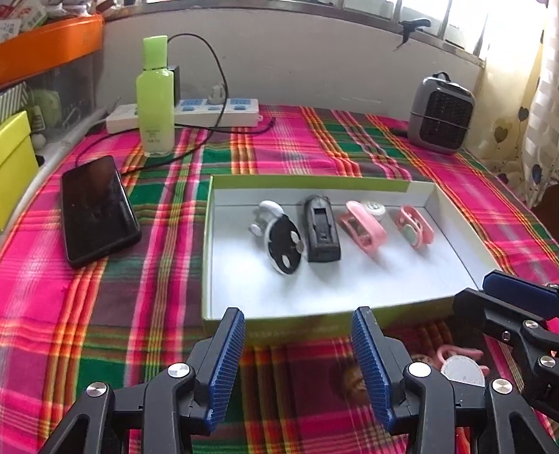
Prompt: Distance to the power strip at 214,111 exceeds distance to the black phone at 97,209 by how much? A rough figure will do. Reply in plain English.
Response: Along the depth axis, the power strip at 214,111 lies beyond the black phone at 97,209 by 17 centimetres.

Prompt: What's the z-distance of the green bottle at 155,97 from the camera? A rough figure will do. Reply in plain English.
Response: The green bottle at 155,97 appears at a camera distance of 30 centimetres.

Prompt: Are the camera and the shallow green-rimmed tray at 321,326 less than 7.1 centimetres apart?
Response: No

